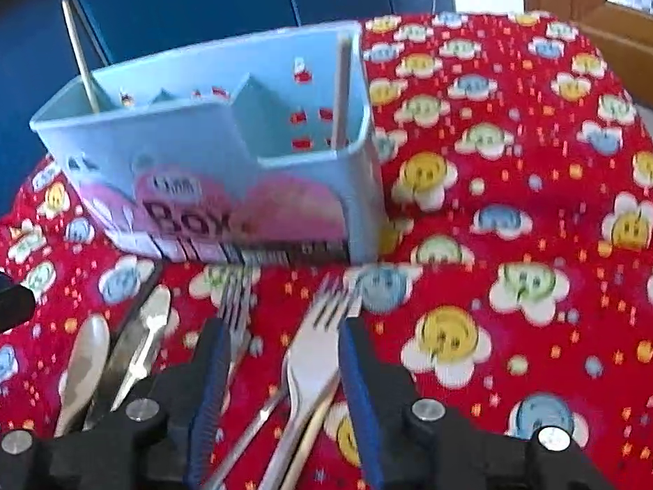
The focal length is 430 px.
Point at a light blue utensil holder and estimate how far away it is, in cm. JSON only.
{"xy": [204, 155], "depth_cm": 19.1}
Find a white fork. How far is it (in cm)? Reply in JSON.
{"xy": [313, 353], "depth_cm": 17.9}
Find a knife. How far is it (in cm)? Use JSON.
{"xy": [134, 353], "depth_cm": 21.7}
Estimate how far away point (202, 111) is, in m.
0.17
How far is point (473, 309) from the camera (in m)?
0.18
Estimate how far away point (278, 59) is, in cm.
21.4
